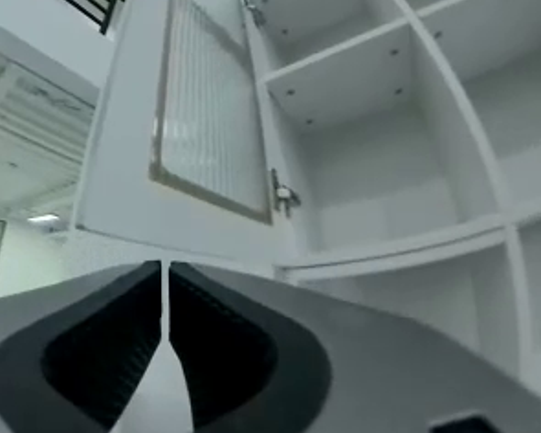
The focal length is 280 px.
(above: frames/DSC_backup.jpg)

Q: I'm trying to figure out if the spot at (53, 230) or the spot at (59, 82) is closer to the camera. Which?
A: the spot at (59, 82)
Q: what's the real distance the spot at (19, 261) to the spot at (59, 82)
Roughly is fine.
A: 588 cm
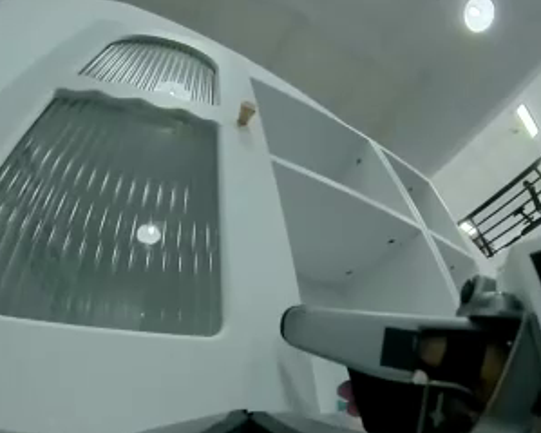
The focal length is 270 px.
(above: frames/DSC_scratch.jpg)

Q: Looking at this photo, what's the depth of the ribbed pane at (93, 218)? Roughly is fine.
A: 18 cm
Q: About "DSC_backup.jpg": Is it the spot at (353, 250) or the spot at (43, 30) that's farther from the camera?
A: the spot at (43, 30)
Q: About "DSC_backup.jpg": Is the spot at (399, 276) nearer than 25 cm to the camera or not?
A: no
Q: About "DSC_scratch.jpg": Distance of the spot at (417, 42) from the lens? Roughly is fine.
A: 399 cm
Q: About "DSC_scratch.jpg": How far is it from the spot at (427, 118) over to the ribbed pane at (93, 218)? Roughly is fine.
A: 597 cm
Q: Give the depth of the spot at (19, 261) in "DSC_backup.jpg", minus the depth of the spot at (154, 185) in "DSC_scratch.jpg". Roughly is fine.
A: 450 cm
